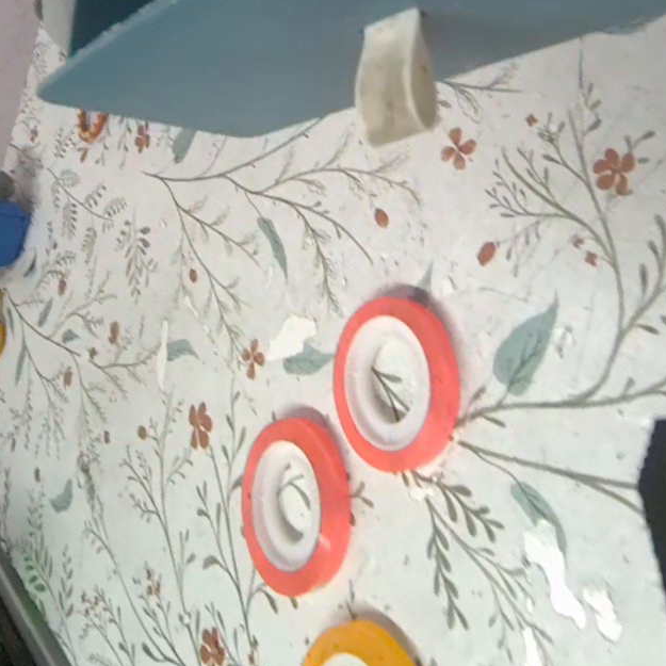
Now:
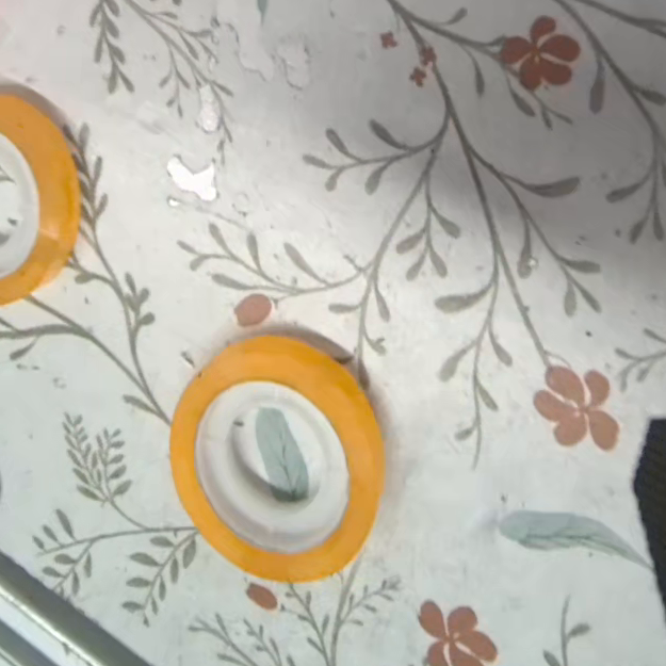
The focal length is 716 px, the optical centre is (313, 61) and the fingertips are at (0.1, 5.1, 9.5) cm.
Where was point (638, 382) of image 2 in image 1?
out of view
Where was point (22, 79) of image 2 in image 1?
[382, 607]
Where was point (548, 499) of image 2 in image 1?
out of view
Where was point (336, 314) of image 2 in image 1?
out of view
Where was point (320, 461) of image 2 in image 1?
out of view
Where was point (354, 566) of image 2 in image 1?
out of view
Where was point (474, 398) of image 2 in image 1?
out of view
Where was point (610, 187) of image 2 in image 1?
out of view
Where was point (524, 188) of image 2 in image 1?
out of view
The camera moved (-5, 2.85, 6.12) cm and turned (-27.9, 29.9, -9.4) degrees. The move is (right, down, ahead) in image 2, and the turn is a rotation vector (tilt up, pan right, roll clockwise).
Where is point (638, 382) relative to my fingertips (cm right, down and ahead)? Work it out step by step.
Same point in image 1: out of view, so can't triangulate
Depth by eye ≈ 15.8 cm
Right of the camera ≈ 7.2 cm
Down from the camera ≈ 6.6 cm
From the fingertips = (right, down, depth) - fingertips = (7.2, 6.6, 15.8) - (0.1, 5.1, 9.5) = (7.1, 1.5, 6.3) cm
Would closing now pinch that exact spot? no
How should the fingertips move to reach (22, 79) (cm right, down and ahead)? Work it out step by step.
Same point in image 1: (382, 607)
Lens distortion: small, but non-square pixels can throw off triangulation
Depth by eye ≈ 20.2 cm
Right of the camera = (x - centre x) · depth / focal length = (22 - 313) · 20.2 / 716 = -8.2 cm
Down from the camera = (y - centre y) · depth / focal length = (79 - 61) · 20.2 / 716 = 0.5 cm
From the fingertips = (right, down, depth) - fingertips = (-8.2, 0.5, 20.2) - (0.1, 5.1, 9.5) = (-8.3, -4.6, 10.7) cm
Would closing now pinch that exact spot? no
